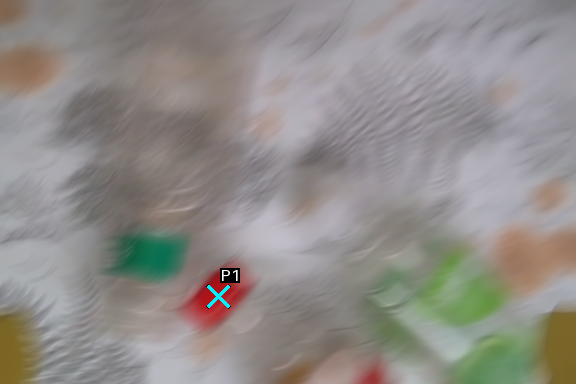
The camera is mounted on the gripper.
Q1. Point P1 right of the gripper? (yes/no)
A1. no

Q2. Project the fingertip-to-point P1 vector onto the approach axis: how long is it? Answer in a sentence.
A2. Ignoring sideways offset, point P1 is ahead of the fingertips along the gripper's pointing direction by 11.6 centimetres.

